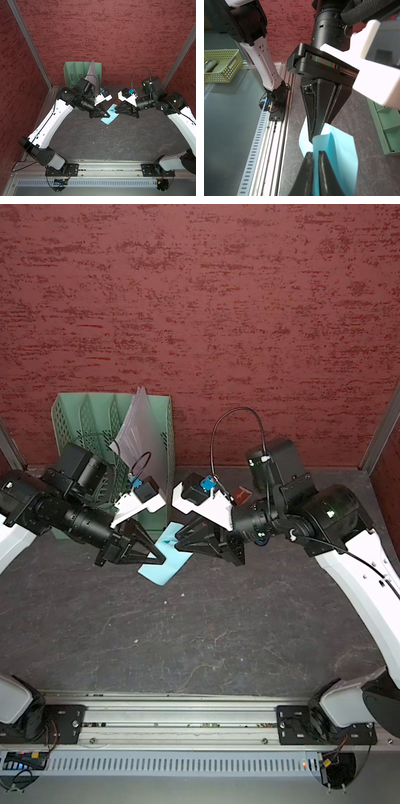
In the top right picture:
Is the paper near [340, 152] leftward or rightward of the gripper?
right
